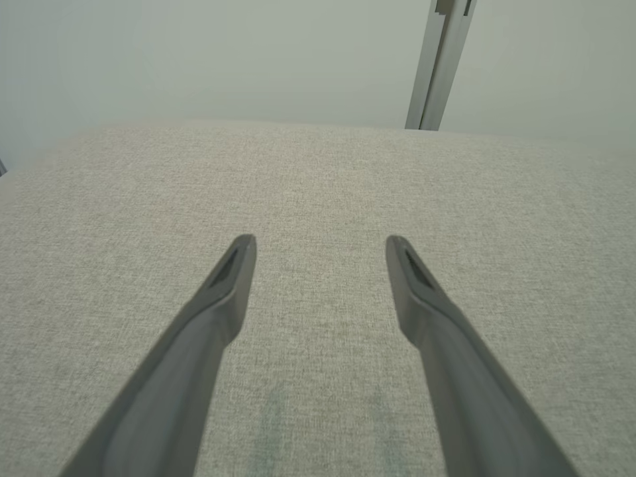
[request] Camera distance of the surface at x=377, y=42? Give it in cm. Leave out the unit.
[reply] 57.2
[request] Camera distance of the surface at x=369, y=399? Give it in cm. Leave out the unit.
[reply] 15.5
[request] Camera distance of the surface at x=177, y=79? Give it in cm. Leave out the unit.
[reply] 61.3
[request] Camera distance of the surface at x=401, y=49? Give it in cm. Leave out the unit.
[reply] 58.2
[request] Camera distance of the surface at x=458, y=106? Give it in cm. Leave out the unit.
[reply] 65.8
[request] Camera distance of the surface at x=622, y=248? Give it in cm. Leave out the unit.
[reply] 23.1
